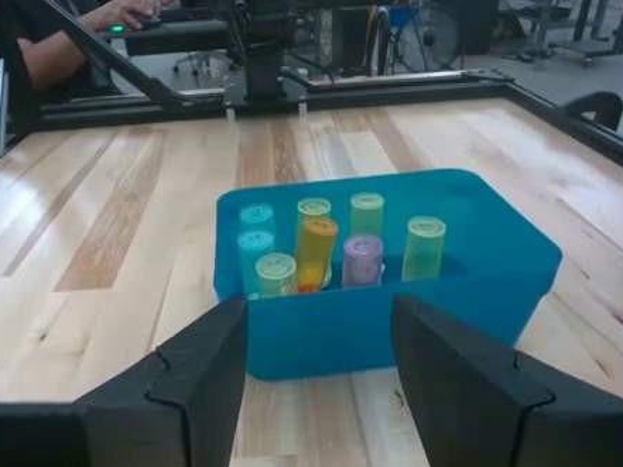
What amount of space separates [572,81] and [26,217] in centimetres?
466.4

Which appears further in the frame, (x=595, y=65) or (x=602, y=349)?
(x=595, y=65)

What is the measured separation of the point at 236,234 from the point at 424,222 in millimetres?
118

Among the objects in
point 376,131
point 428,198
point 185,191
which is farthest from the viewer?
point 376,131

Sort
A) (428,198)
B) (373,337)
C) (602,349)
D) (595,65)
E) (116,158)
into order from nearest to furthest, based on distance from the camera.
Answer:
(373,337), (602,349), (428,198), (116,158), (595,65)

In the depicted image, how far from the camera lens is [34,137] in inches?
25.27

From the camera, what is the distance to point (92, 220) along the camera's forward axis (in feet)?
1.41

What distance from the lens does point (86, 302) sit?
326 mm

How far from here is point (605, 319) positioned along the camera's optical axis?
0.30 m

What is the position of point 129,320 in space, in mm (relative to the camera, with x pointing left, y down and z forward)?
(126, 61, 309)

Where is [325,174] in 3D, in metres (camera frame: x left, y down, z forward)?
(-0.014, -0.064, 0.503)

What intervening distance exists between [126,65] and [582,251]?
1.982ft

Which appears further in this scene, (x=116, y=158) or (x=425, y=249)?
(x=116, y=158)

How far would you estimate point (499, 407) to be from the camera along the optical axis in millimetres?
66

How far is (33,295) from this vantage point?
1.093ft

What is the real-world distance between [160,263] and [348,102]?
0.44 m

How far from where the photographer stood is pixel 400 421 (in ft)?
0.80

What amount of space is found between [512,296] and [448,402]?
184mm

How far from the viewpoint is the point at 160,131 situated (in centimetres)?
64.1

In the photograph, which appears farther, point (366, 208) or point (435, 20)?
point (435, 20)

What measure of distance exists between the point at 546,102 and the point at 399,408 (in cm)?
54.3

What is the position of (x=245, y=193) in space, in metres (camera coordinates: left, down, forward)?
(0.047, -0.028, 0.321)

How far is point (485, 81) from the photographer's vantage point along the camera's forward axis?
73.8 cm
